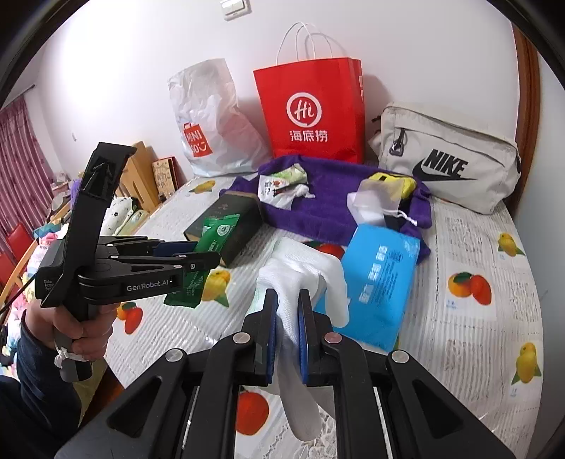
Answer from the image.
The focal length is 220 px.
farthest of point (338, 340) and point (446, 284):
point (446, 284)
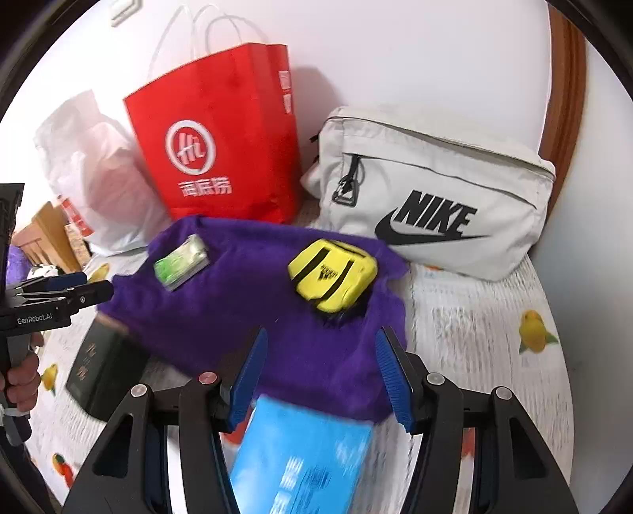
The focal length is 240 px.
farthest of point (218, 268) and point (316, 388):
point (218, 268)
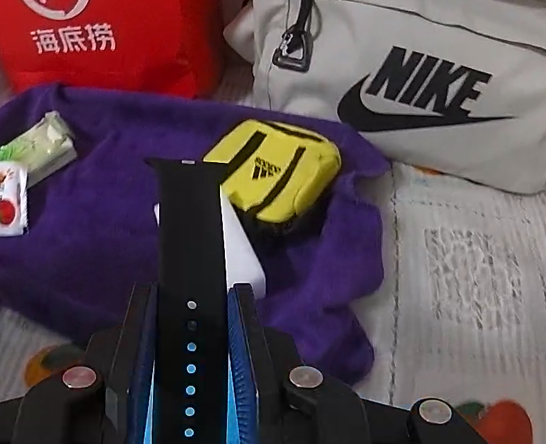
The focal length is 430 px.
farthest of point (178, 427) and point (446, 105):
point (446, 105)
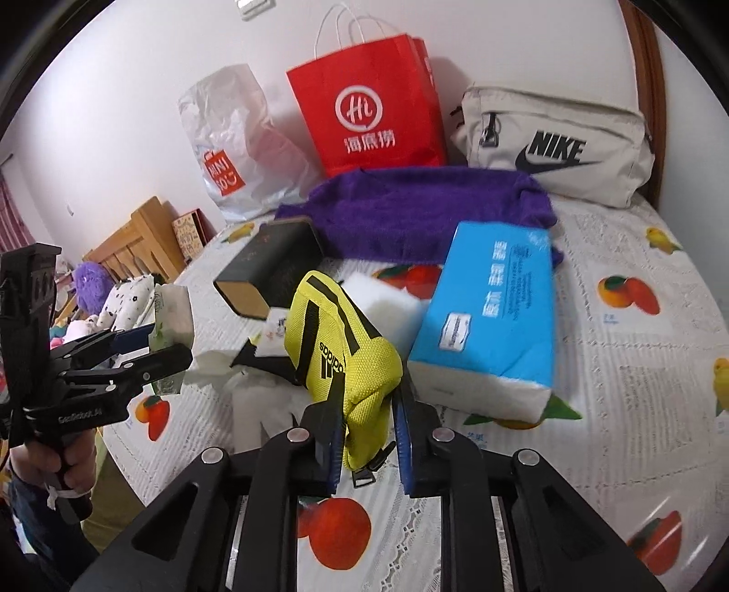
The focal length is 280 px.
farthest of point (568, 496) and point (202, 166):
point (202, 166)
